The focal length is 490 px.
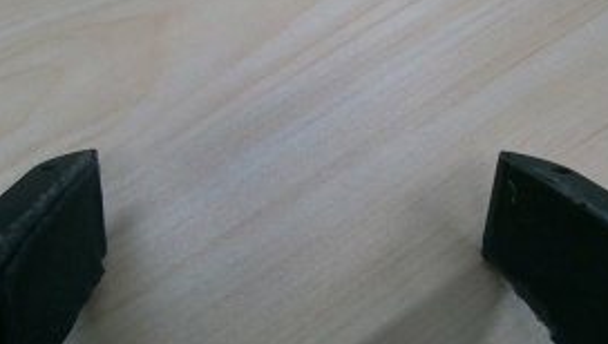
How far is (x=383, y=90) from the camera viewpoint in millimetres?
126

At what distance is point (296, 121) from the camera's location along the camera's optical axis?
12.0cm

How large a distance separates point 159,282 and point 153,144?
33mm

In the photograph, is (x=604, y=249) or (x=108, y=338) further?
(x=108, y=338)

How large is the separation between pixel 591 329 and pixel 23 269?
0.259 feet

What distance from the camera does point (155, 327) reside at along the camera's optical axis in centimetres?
9.8

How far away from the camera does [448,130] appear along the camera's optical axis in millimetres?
123

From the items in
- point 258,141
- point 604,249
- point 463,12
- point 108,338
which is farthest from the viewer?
point 463,12

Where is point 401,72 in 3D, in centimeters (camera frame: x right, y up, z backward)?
(2.5, 2.6, -12.9)

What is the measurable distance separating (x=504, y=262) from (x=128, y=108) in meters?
0.090

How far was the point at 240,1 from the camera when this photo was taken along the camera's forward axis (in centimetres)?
13.5

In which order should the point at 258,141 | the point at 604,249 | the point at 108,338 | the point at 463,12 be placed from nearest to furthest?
the point at 604,249 → the point at 108,338 → the point at 258,141 → the point at 463,12

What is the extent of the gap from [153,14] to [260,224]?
0.068 m

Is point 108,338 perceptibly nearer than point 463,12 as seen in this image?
Yes

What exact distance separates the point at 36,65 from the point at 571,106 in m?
0.139

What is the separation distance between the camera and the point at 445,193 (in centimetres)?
11.6

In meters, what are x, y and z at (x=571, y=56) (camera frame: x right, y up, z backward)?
(0.071, 0.031, -0.136)

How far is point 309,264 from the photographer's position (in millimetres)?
106

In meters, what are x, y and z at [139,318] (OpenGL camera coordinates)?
(-0.034, -0.030, -0.098)

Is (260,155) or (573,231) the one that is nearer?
(573,231)

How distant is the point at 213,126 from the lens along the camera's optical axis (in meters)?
0.118

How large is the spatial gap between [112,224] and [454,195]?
0.078m

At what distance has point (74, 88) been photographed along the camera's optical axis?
11.9 centimetres
